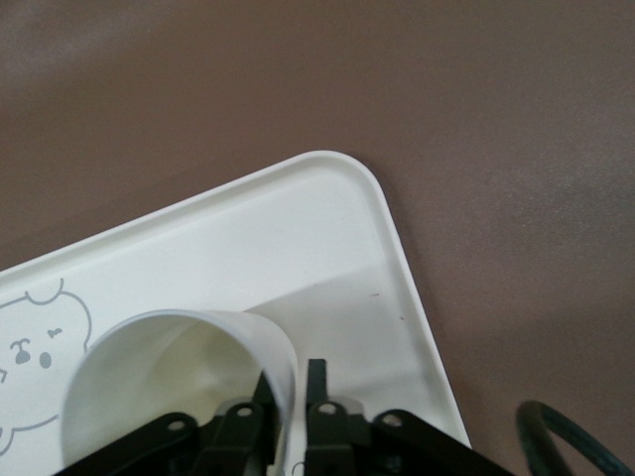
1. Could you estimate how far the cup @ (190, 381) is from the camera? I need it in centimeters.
Depth: 19.3 centimetres.
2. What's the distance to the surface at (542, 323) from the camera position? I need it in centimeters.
The camera is 18.0 centimetres from the surface at (542, 323).
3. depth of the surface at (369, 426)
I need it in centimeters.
The depth is 11.4 centimetres.
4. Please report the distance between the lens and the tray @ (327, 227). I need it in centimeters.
Somewhere near 20.1 centimetres.
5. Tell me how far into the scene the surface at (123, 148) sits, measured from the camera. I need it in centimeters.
23.3 centimetres, roughly.
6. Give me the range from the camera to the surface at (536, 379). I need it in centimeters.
The depth is 17.9 centimetres.
